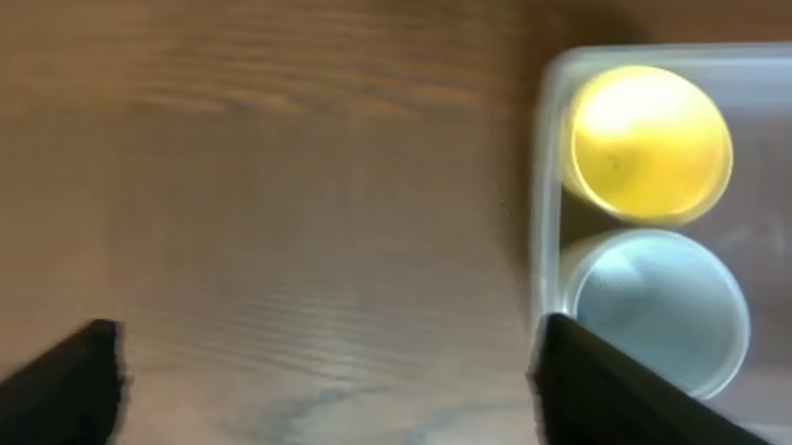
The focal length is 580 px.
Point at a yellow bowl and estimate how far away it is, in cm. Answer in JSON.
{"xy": [645, 139], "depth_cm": 33.5}
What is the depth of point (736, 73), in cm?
36.3
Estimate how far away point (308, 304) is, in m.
0.394
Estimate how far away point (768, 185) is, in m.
0.354
